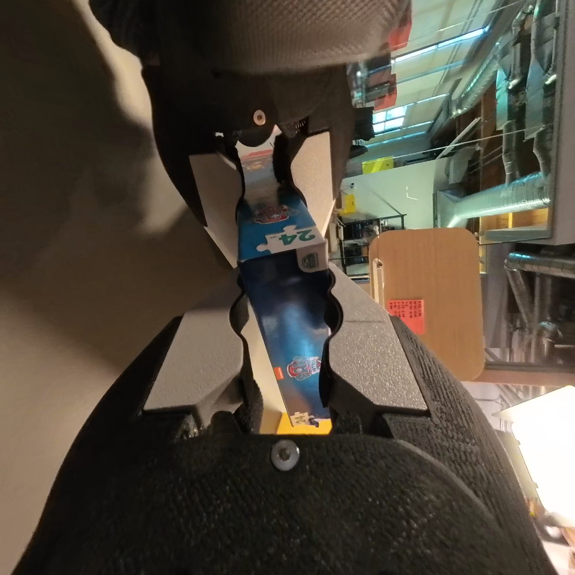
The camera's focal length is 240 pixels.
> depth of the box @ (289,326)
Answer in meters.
0.126 m
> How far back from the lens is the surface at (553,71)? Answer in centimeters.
240.7 cm
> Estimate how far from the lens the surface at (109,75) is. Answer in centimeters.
15.3 cm
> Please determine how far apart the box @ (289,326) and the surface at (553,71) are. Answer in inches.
162.3 in
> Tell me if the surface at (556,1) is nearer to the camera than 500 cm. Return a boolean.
True
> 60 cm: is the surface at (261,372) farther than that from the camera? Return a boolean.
False
